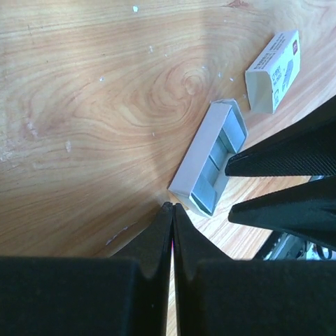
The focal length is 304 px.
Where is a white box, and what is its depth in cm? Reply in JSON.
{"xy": [274, 61], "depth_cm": 18.4}
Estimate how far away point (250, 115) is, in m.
0.208
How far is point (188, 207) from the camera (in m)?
0.159
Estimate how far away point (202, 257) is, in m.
0.083
